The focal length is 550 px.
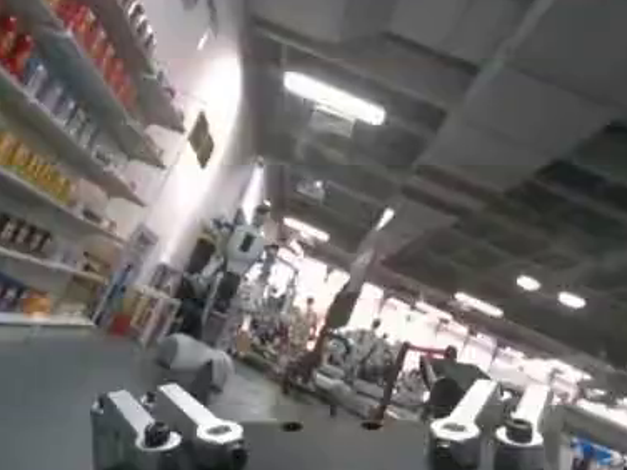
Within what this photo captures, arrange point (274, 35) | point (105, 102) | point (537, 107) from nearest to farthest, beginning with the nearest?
point (105, 102) → point (537, 107) → point (274, 35)

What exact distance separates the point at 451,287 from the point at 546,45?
17.692 ft

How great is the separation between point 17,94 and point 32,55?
27.9cm

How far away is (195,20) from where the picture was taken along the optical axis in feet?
15.828

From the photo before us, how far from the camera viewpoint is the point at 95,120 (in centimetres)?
360.5

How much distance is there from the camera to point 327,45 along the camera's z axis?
6412 mm

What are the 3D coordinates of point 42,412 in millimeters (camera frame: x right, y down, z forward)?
(-1121, 733, 2224)

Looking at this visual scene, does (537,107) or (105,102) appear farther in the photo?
(537,107)

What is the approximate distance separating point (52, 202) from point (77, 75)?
0.687m

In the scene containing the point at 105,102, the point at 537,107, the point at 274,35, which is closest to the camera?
the point at 105,102

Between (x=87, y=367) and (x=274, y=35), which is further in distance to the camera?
(x=274, y=35)

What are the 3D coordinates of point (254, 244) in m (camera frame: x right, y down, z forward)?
(-0.593, 0.094, 5.480)

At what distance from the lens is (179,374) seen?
5011 mm

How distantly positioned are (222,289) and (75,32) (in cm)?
343.7

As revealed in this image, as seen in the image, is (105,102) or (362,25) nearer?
(105,102)

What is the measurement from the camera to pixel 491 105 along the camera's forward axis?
4913 mm

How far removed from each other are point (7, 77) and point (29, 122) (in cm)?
62.4

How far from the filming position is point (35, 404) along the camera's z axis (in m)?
2.280

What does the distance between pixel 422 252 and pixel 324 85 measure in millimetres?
3435

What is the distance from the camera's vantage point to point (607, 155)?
5480mm

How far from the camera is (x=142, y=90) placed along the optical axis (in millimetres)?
3745

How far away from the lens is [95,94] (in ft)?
10.202

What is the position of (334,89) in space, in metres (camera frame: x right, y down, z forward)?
(0.263, -1.883, 7.192)
